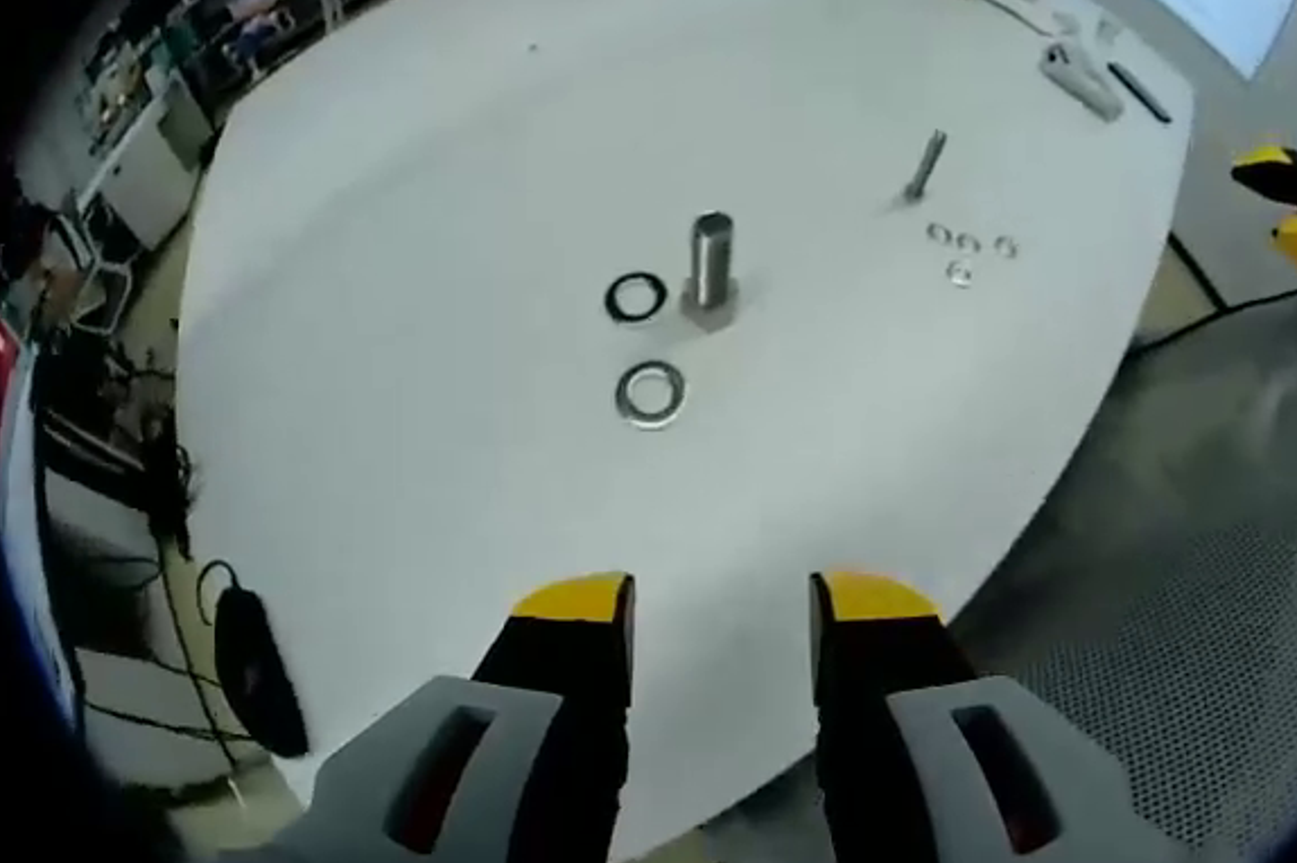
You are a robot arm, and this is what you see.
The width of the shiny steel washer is 4 cm.
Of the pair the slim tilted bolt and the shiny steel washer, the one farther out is the slim tilted bolt.
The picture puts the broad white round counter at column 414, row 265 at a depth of 27 cm.
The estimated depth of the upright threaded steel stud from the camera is 22 cm.
